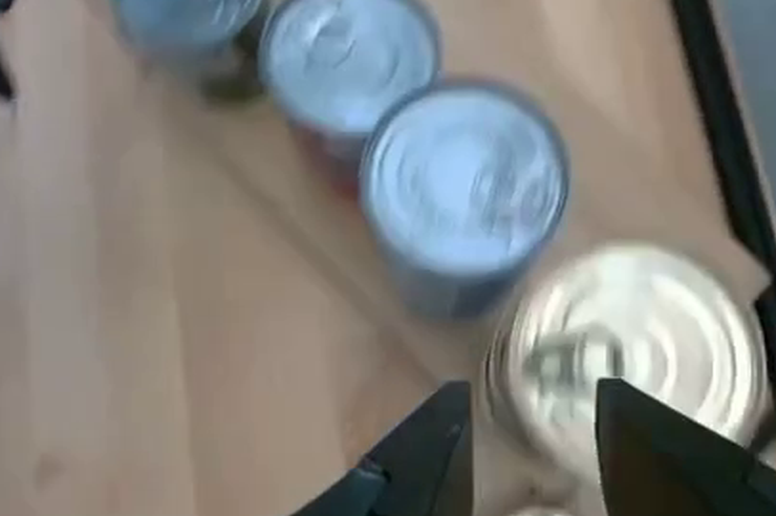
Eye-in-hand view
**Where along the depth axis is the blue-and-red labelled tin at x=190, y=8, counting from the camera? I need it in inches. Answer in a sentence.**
The depth of the blue-and-red labelled tin at x=190, y=8 is 13.2 in.

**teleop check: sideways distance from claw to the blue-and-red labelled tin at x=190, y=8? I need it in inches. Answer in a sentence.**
Laterally, the blue-and-red labelled tin at x=190, y=8 lies away from the gripper tips by 6.3 in left.

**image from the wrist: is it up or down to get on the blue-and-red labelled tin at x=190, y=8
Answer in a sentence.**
In the camera picture, the vertical way to aim at the blue-and-red labelled tin at x=190, y=8 is up.

